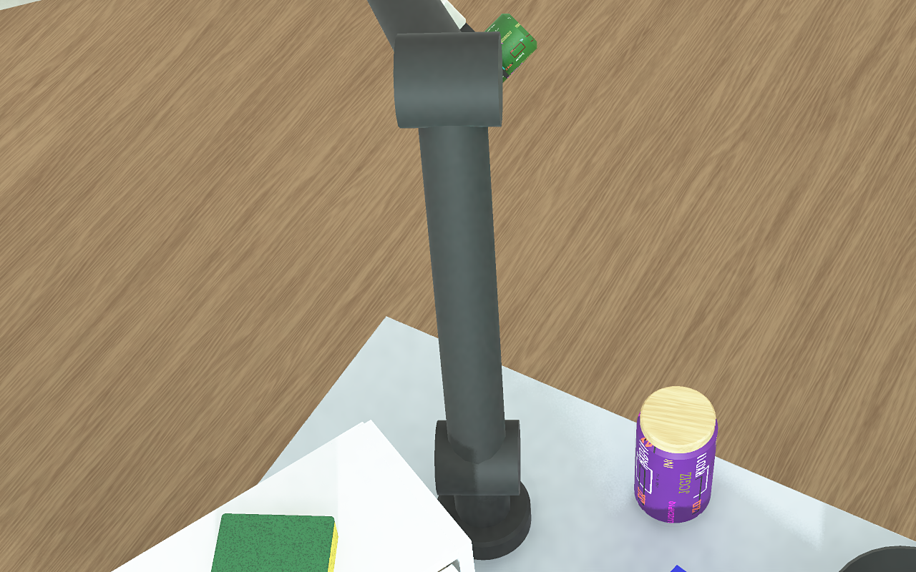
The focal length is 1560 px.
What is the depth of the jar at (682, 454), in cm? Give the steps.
True span ~ 8.3 cm
Opposite edges: (636, 453), (714, 456)
Span in pixels = sqrt((714 - 636)**2 + (456 - 453)**2) = 78 px
Distance = focal length * true span / span in pixels = 1560 * 8.3 / 78 = 166.0 cm
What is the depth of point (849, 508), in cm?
268.9
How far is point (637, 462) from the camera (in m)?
1.69
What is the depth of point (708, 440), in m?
1.63
